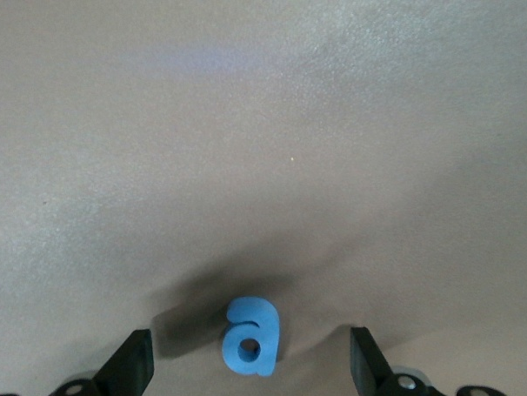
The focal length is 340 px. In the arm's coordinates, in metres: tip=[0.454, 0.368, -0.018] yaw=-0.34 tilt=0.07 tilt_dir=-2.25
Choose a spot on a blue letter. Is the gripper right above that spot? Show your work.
Blue letter: pixel (250, 345)
Where the gripper would land: (251, 332)
Gap right in the picture ≈ 0.000 m
Gap up in the picture ≈ 0.002 m
Picture right, in the arm's axes = (cos(yaw), sin(yaw)) = (cos(-0.34), sin(-0.34)) = (0.943, -0.333)
Picture up, in the arm's axes = (-sin(yaw), cos(yaw)) = (0.333, 0.943)
Move = gap right × picture right + gap up × picture up = 0.000 × (0.943, -0.333) + 0.002 × (0.333, 0.943) = (0.001, 0.002) m
Goal = tip + move = (0.454, 0.368) + (0.001, 0.002) = (0.455, 0.370) m
Length of the move = √(0.001² + 0.002²) = 0.002 m
Lined up (within 0.02 m)? 0.002 < 0.02, so yes
